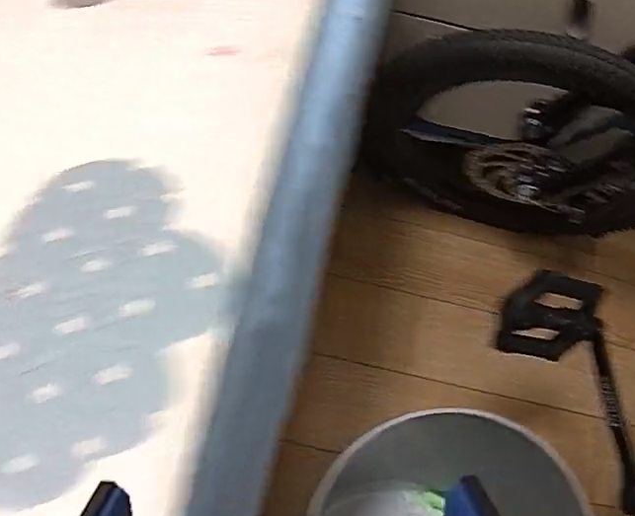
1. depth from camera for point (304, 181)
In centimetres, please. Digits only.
31.1
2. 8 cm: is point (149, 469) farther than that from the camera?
yes
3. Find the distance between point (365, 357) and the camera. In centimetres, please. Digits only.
76.9
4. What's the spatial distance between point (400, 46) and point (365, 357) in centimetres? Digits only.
39.9
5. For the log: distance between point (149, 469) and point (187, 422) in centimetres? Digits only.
2.1
